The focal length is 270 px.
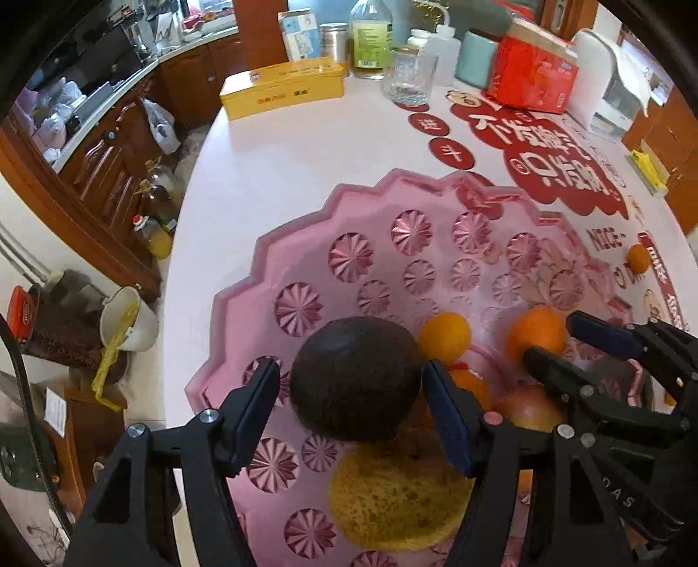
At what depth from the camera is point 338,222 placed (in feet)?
0.48

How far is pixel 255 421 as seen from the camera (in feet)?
0.27

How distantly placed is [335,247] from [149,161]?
1.43 meters

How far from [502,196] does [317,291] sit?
134 millimetres

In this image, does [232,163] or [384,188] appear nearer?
[384,188]

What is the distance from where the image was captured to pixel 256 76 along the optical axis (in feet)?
0.95

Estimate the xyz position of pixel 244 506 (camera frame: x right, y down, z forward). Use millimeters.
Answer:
(-46, 95, 87)

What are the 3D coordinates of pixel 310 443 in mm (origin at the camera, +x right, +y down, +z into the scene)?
(-20, 79, 128)

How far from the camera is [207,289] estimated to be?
197 millimetres

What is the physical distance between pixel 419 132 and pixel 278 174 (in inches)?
7.08

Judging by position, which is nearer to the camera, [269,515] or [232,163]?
[269,515]

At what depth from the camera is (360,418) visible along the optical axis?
0.10m

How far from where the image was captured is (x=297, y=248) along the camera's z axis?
0.460 ft

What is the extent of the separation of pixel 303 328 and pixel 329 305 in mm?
21

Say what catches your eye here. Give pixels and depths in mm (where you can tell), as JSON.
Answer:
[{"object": "speckled yellow pear", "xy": [392, 501], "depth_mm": 79}, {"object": "dark avocado", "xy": [356, 379], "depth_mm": 101}, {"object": "pink glass bowl", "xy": [306, 221]}]

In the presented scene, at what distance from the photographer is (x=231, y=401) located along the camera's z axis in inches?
3.25

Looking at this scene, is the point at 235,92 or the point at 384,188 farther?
the point at 235,92

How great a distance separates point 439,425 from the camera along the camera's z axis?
0.09 metres
